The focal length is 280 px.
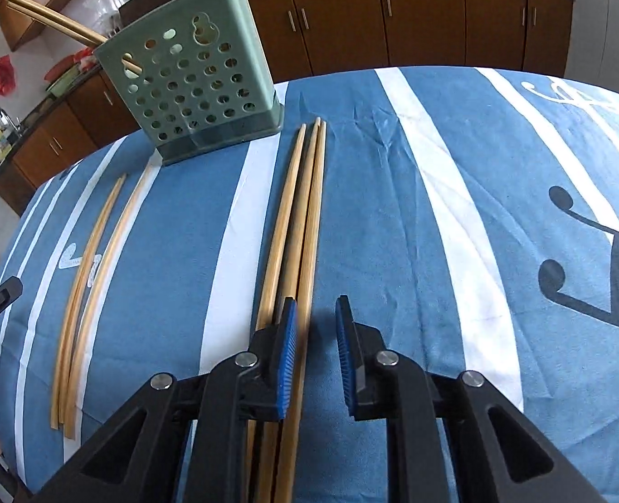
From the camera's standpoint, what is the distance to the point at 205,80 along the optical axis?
183 mm

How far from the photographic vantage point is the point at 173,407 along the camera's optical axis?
6.4cm

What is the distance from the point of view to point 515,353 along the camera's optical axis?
0.330ft

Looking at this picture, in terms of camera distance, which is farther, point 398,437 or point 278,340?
point 278,340

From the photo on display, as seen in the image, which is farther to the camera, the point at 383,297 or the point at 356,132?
the point at 356,132

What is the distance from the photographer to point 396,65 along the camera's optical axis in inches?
43.74

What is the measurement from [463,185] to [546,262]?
7.4cm

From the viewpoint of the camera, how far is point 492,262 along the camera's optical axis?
0.420 feet

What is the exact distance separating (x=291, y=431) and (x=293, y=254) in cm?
9.3

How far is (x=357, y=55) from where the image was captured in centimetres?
108.1

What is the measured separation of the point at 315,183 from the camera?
180mm

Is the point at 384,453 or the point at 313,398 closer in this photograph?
the point at 384,453

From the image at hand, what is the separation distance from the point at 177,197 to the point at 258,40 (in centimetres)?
15.2

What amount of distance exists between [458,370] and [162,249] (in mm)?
202

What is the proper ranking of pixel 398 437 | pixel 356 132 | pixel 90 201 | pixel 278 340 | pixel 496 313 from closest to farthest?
pixel 398 437, pixel 278 340, pixel 496 313, pixel 356 132, pixel 90 201

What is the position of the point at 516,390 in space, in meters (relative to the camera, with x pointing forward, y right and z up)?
(0.091, 0.095, -0.067)

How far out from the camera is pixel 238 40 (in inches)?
6.14

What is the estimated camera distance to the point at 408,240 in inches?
5.82

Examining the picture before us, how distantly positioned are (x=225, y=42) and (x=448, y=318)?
228 millimetres

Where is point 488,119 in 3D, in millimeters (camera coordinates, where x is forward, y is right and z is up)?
(191, 159, 115)

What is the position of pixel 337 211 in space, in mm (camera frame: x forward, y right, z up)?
(170, 17, 25)

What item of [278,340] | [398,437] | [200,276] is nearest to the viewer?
[398,437]

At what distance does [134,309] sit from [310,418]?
0.448 feet
